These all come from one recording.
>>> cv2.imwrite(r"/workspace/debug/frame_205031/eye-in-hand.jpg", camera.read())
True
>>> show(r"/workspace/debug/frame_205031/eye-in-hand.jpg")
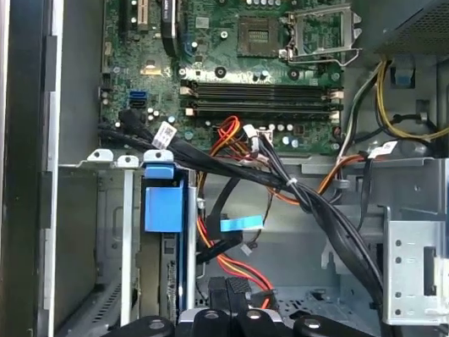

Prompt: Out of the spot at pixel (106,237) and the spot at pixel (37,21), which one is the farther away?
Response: I think the spot at pixel (106,237).

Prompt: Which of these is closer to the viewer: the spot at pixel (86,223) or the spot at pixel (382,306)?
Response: That's the spot at pixel (382,306).

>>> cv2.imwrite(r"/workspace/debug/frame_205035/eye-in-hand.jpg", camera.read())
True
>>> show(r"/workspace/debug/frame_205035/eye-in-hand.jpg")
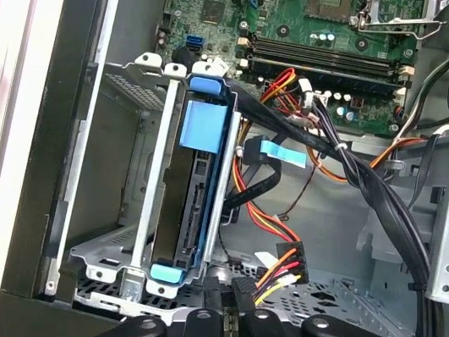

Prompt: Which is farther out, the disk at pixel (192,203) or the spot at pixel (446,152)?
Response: The spot at pixel (446,152) is more distant.

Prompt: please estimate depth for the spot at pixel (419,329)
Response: 19.6 centimetres, roughly.

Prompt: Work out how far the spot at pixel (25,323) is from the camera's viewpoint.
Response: Around 16.8 centimetres.

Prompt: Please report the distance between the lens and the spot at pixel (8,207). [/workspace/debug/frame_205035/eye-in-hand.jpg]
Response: Approximately 34.9 centimetres.

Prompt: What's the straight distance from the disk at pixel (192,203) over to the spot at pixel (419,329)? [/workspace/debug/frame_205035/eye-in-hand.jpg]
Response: About 14.8 centimetres, straight-line.

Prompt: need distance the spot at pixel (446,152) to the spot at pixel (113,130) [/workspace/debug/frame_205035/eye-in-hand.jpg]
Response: 25.0 centimetres or so.

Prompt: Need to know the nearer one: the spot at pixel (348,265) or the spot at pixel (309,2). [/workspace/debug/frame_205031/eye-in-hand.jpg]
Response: The spot at pixel (348,265) is closer to the camera.

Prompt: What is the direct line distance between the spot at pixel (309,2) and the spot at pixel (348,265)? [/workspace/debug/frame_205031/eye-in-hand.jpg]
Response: ~26.3 centimetres

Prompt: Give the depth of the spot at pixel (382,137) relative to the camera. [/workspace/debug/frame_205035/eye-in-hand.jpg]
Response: 33.0 centimetres or so.

